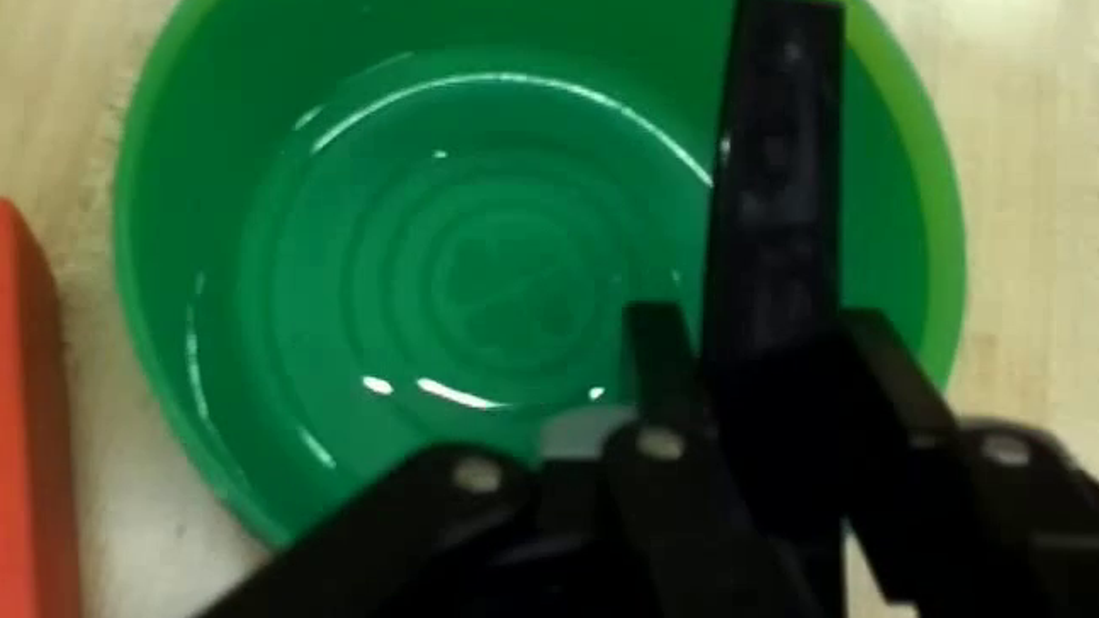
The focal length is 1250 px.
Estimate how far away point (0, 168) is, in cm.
22.3
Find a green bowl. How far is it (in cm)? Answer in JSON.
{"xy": [415, 162], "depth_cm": 22.2}
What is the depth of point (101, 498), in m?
0.207
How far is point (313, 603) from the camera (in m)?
0.099
